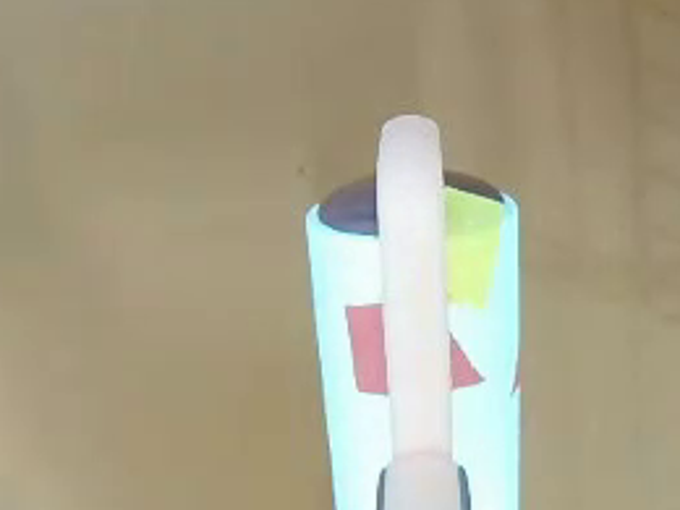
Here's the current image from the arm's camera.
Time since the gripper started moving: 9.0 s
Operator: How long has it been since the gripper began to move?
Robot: It has been 9.0 s since the gripper started moving.
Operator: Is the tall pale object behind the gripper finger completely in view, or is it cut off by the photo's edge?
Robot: It is cut off by the bottom edge of the photo.
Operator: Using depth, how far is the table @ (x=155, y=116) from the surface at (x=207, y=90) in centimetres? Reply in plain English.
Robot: I'd say 2.4 cm.
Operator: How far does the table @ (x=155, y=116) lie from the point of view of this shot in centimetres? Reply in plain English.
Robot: Somewhere near 39.4 cm.
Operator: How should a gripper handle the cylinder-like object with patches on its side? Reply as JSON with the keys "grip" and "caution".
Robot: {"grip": "hold it gently around its opposite sides", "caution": "avoid squeezing hard, since it is unclear how sturdy it is"}
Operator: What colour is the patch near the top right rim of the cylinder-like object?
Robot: Yellow-green
